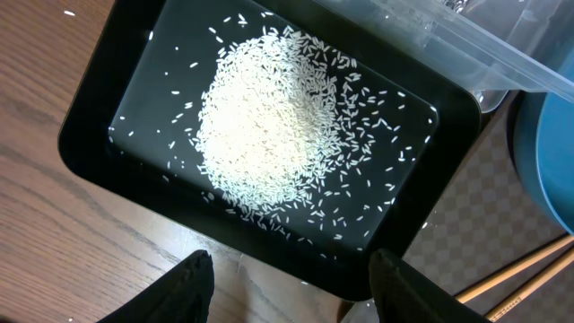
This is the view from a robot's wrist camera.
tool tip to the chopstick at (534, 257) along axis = 14.2 cm.
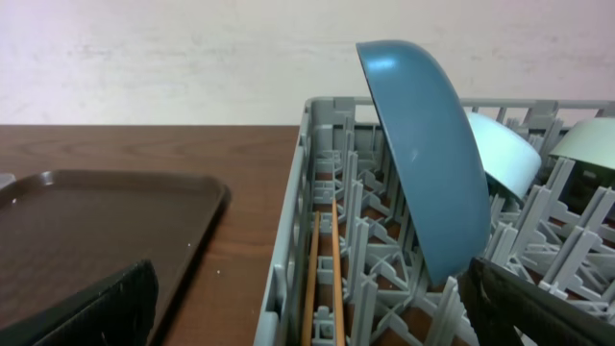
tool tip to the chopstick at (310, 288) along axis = 13.0 cm.
